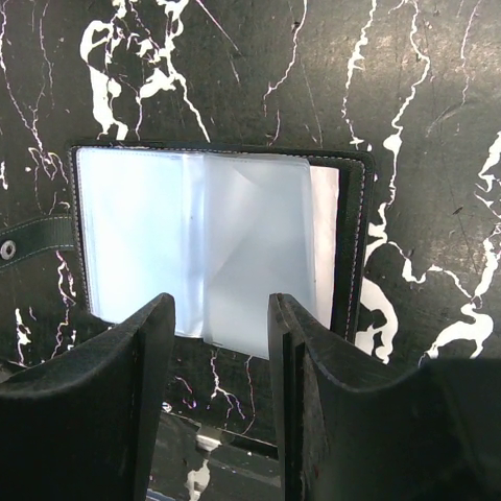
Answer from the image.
Do you need to move left to be aligned with the black strap at (14,244)? Yes or no? Yes.
Given the gripper's current pointing direction, how far ahead of the fingertips is the black strap at (14,244) (metres)? Number only. 0.054
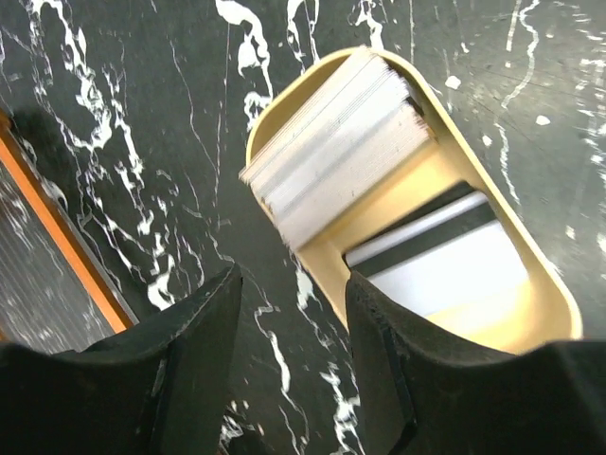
Do you need to move left to be aligned with the tan tray at (531,315)? Yes or no? No.
Given the gripper's current pointing direction, how far ahead of the fingertips is the tan tray at (531,315) (metres)? Number only. 0.016
